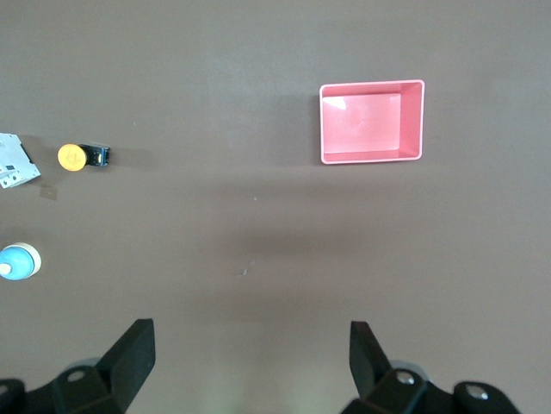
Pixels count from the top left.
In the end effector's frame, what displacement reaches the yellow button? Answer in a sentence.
In the end effector's own frame, reaching the yellow button takes a move of 11 inches to the left, 4 inches up and 13 inches forward.
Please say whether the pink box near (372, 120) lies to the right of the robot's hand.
yes
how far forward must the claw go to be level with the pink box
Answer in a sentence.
Depth-wise, along the approach, the pink box lies in front of the fingers by 15 inches.
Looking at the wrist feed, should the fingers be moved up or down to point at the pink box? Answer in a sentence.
To point straight at the pink box, the robot's hand shifts in its camera picture up.
